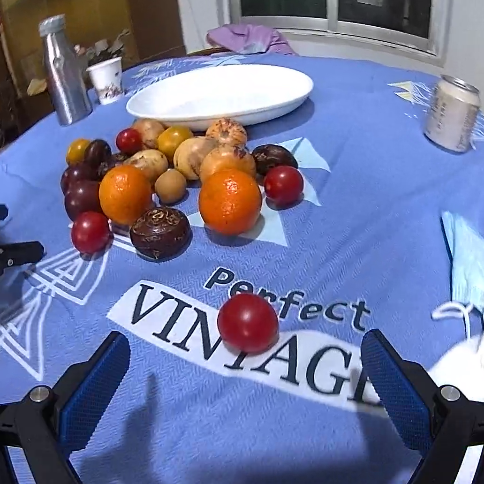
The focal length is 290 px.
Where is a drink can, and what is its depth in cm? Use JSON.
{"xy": [454, 108], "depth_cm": 24.3}
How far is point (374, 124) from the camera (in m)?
0.33
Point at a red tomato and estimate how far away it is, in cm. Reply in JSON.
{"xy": [248, 322], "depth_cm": 13.9}
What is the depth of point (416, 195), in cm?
22.7
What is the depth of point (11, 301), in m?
0.17
